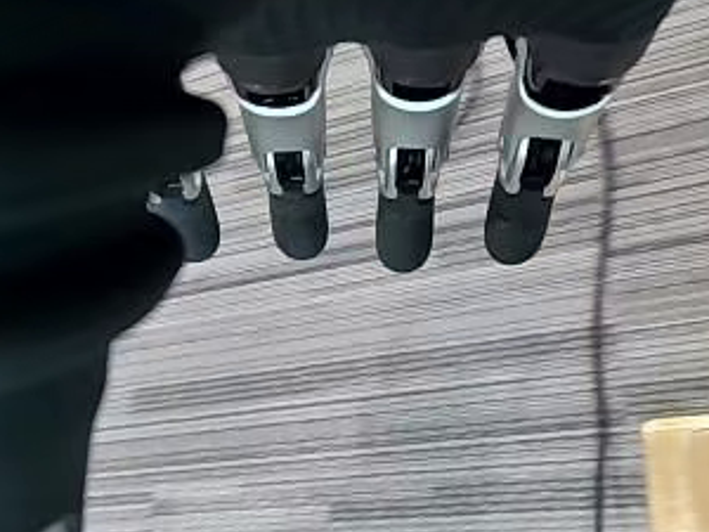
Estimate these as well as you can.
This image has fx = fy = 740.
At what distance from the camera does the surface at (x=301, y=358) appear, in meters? approximately 0.69 m
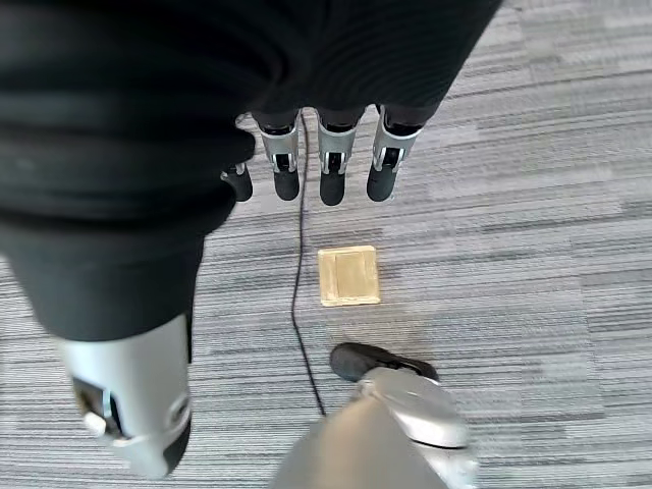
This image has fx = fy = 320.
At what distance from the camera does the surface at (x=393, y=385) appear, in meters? approximately 0.31 m
